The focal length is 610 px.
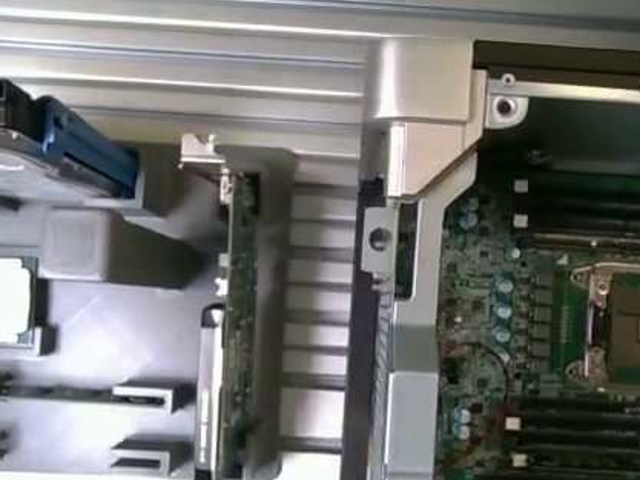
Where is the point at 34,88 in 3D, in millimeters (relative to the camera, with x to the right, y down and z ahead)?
(-183, -97, 404)

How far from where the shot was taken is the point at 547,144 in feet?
0.985

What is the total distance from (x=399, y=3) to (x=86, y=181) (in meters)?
0.224

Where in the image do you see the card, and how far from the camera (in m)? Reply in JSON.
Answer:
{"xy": [234, 345], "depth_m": 0.311}

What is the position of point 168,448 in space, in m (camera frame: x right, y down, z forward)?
(-0.090, 0.124, 0.355)

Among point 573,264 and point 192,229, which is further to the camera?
point 192,229

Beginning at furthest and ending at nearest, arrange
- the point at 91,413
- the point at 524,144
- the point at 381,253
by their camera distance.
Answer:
the point at 91,413
the point at 524,144
the point at 381,253

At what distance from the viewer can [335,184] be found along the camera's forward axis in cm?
38.5

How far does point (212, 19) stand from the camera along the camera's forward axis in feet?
1.316

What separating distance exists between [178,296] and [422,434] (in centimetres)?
21.8

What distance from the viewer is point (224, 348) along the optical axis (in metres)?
0.296

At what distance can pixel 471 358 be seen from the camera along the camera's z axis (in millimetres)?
350

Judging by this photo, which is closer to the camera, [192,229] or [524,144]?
[524,144]

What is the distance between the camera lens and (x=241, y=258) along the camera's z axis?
0.316 meters

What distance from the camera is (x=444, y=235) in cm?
35.7

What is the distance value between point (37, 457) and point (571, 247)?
34.8 cm

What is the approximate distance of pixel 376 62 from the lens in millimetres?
220

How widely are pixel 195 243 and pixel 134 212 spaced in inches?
1.65
